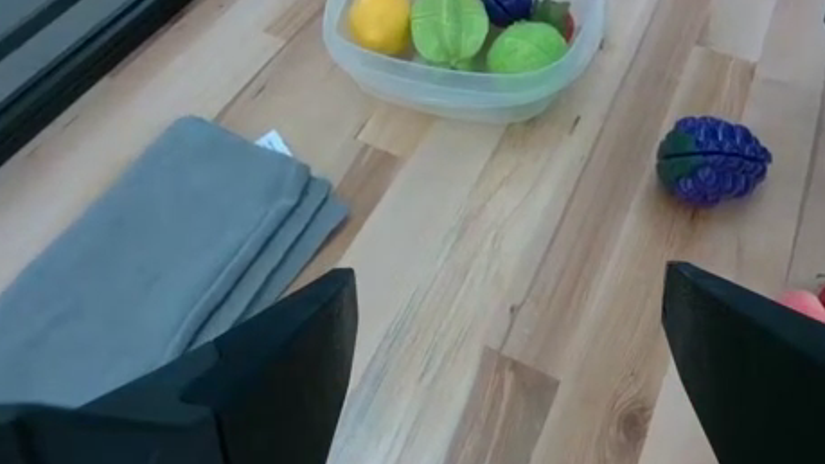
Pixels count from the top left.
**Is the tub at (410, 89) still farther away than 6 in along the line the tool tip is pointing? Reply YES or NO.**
YES

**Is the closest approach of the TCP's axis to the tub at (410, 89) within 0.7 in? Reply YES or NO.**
NO

